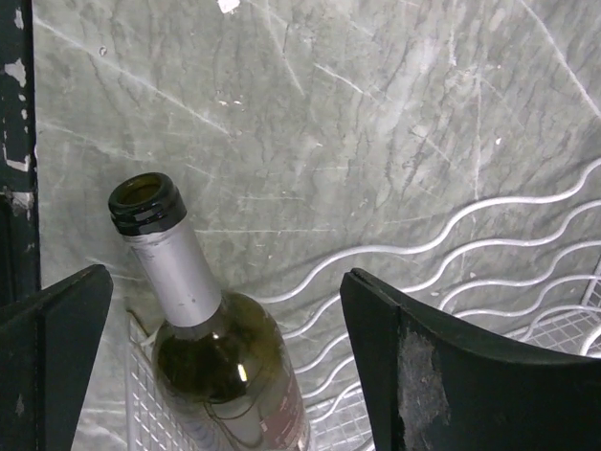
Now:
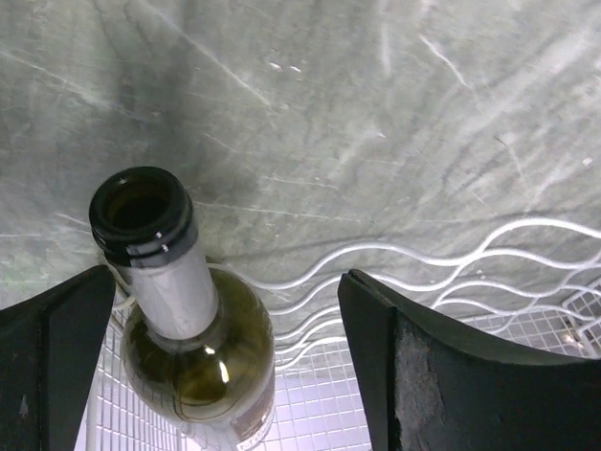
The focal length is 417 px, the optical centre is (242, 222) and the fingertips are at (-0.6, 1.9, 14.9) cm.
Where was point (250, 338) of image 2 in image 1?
[261, 342]
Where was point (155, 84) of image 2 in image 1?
[146, 130]
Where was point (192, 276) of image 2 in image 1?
[189, 251]
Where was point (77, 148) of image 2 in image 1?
[98, 192]
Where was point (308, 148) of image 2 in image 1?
[268, 165]
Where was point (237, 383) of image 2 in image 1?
[253, 381]
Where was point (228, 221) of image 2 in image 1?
[224, 247]
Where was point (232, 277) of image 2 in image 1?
[239, 294]
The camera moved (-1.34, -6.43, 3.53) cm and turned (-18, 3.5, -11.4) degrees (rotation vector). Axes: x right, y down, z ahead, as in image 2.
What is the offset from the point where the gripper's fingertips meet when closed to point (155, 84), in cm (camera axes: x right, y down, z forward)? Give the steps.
In image 1: (146, 130)
Lens distortion: small
Corrected for the turn = (146, 130) rotated by (18, -3.5, 11.4) degrees = (141, -49)
Parallax in y = -49 - 84 = -133 px
Pixels from centre = -49 - 222 = -271 px
Depth = (focal length * move down - pixels from centre * move ahead) / parallax = (417 * (-6.43) - (-271) * 3.53) / (-133) = (-2681.31 - (-956.63)) / (-133) = -1724.68 / (-133) = 13.0 cm
Right of the camera = (x - centre x) * depth / focal length = (155 - 242) * 13.0 / 417 = -2.7 cm
Down from the camera = (y - centre y) * depth / focal length = (84 - 222) * 13.0 / 417 = -4.3 cm
Offset = (right, down, depth) - fingertips = (-2.7, -4.3, 13.0) - (-0.6, 1.9, 14.9) = (-2.1, -6.2, -1.9) cm
Between the fingers? no
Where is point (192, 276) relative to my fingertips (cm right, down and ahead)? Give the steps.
In image 1: (189, 251)
Lens distortion: small
Corrected for the turn = (189, 251) rotated by (18, -3.5, 11.4) degrees = (169, 104)
Parallax in y = 104 - 276 = -172 px
Pixels from centre = 104 - 222 = -118 px
Depth = (focal length * move down - pixels from centre * move ahead) / parallax = (417 * (-6.43) - (-118) * 3.53) / (-172) = (-2681.31 - (-416.54)) / (-172) = -2264.77 / (-172) = 13.2 cm
Right of the camera = (x - centre x) * depth / focal length = (192 - 242) * 13.2 / 417 = -1.6 cm
Down from the camera = (y - centre y) * depth / focal length = (276 - 222) * 13.2 / 417 = 1.7 cm
Offset = (right, down, depth) - fingertips = (-1.6, 1.7, 13.2) - (-0.6, 1.9, 14.9) = (-1.0, -0.2, -1.7) cm
Between the fingers? maybe
